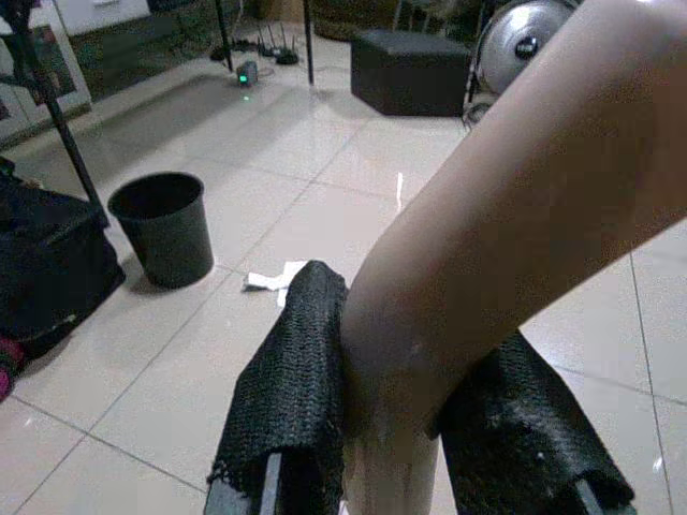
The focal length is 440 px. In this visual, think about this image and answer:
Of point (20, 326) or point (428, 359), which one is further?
point (20, 326)

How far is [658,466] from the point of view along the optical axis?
800 mm

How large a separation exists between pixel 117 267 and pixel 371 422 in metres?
1.248

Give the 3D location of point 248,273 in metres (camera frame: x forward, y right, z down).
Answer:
(1.196, -0.254, 0.056)

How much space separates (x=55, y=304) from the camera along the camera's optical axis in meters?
0.983

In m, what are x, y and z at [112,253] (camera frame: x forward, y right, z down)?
(1.142, -0.598, 0.003)

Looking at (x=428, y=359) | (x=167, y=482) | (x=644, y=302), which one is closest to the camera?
(x=428, y=359)

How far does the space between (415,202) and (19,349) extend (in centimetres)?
112.4

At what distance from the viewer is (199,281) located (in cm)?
116.9

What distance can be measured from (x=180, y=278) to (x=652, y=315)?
1.178m

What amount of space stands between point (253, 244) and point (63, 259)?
0.480 meters

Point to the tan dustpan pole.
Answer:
(506, 247)

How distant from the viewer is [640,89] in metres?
0.066

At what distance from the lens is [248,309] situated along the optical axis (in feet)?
3.573

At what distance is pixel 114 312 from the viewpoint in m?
1.084

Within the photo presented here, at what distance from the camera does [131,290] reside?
114.5 centimetres

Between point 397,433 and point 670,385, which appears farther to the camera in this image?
point 670,385

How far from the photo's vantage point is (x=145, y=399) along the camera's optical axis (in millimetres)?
901
